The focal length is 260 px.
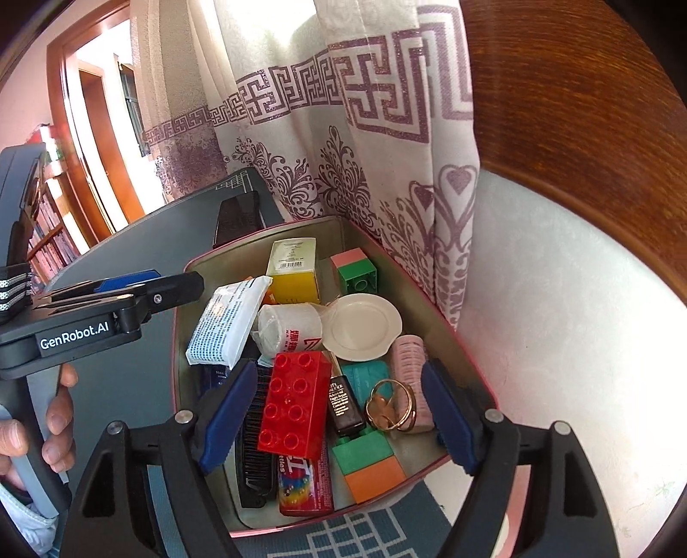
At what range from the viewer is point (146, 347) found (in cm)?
24.4

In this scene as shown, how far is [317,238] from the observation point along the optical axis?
286mm

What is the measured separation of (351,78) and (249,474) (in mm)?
229

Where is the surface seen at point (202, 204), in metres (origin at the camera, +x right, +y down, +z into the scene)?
(-0.297, -0.193, 0.495)

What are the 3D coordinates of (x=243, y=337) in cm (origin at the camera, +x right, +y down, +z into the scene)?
(-6.6, 3.0, 17.4)

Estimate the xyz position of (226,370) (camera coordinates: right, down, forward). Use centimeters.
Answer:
(-8.6, 5.8, 18.3)

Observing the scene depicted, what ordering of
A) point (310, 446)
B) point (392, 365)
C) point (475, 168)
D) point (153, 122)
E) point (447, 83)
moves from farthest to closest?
point (153, 122), point (392, 365), point (310, 446), point (475, 168), point (447, 83)

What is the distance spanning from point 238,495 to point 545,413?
208mm

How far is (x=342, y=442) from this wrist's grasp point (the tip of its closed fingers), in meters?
0.054

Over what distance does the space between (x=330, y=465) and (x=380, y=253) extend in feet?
0.572

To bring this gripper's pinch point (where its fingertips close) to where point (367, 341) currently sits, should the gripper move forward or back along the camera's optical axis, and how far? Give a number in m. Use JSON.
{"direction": "forward", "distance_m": 0.071}

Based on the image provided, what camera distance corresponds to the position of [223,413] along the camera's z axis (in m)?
0.074

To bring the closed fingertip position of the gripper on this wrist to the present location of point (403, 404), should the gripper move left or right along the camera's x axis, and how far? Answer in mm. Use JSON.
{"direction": "right", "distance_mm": 41}

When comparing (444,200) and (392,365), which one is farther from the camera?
(392,365)

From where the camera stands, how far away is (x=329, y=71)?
144mm

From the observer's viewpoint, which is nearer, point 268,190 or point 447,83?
point 447,83

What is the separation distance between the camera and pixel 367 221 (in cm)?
23.5

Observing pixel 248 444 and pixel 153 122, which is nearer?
pixel 248 444

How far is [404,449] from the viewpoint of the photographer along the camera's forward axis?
6.17 inches

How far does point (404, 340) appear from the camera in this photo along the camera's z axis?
0.192m

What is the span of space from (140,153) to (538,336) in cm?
351.7

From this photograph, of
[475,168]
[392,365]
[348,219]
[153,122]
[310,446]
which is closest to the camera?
[475,168]

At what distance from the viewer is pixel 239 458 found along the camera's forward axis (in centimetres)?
13.4

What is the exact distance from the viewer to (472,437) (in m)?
0.063

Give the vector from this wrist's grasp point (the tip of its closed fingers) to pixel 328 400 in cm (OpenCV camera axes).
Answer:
(-0.7, 2.9, 2.3)

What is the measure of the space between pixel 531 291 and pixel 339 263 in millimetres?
175

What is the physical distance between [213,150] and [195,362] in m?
0.601
